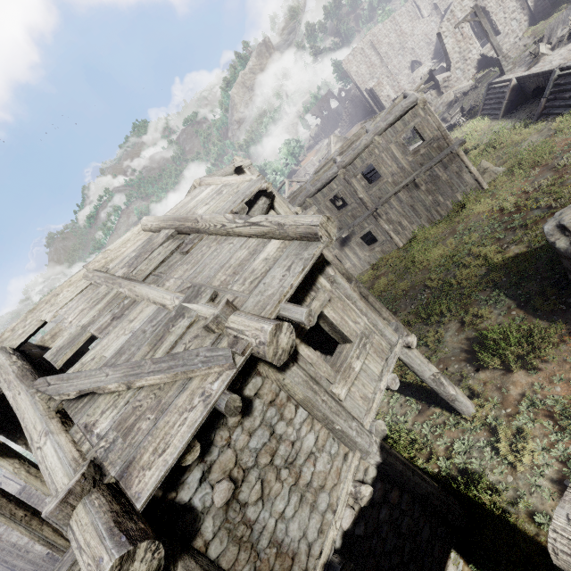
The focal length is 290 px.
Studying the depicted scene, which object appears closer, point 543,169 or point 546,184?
point 546,184

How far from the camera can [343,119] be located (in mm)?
65375

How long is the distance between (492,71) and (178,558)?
41405mm

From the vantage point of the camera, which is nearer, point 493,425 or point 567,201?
point 493,425

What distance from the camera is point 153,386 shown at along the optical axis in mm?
3861

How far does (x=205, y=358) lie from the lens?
3785 mm

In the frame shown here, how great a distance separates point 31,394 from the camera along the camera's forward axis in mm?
4633

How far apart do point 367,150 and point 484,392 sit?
11657 mm

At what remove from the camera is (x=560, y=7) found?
26875 millimetres

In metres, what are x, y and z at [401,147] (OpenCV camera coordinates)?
(5.55, -6.62, 13.71)

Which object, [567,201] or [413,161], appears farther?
[413,161]

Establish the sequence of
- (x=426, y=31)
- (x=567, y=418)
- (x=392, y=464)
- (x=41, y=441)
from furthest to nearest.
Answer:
(x=426, y=31)
(x=567, y=418)
(x=392, y=464)
(x=41, y=441)

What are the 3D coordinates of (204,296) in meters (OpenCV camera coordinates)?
(-1.34, 0.18, 4.73)

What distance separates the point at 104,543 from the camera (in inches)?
98.7

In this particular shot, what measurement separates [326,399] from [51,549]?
7.14 meters

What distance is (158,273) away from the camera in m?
6.26

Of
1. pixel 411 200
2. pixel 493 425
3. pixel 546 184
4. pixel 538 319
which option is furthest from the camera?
pixel 411 200

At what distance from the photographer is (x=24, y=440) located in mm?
9500

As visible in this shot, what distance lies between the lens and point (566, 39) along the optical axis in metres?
16.0

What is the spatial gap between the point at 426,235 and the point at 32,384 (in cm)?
1560

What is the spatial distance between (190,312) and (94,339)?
10981mm

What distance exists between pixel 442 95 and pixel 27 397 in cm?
4295

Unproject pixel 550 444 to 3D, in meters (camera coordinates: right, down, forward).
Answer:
(5.20, 3.12, 5.60)
